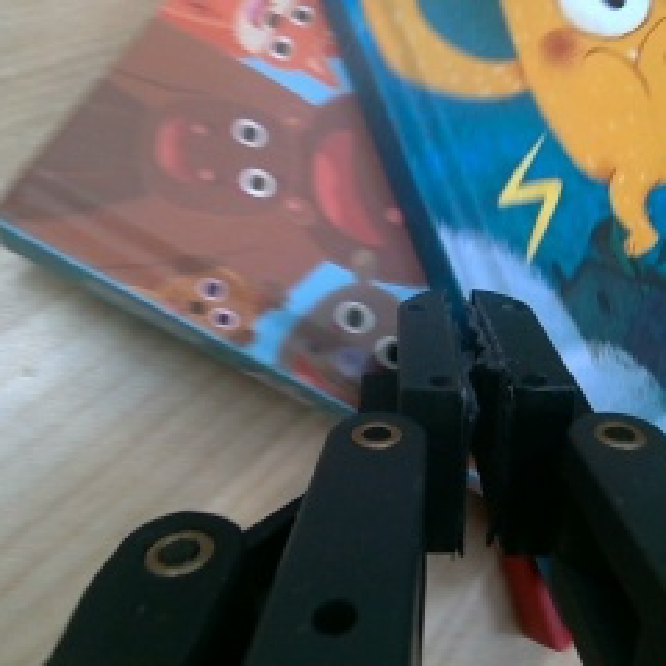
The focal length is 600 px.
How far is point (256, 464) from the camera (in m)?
0.115
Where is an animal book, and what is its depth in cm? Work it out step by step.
Pixel: (201, 198)
Opposite edges: (91, 89), (414, 256)
Span in pixels = √((414 − 91)² + (256 − 89)²) = 364 px
Physical span ≈ 6.2 cm
Distance from the camera = focal length × physical span ÷ span in pixels = 600 × 6.2 ÷ 364 = 10.2 cm
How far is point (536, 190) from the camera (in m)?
0.113
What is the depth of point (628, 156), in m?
0.128
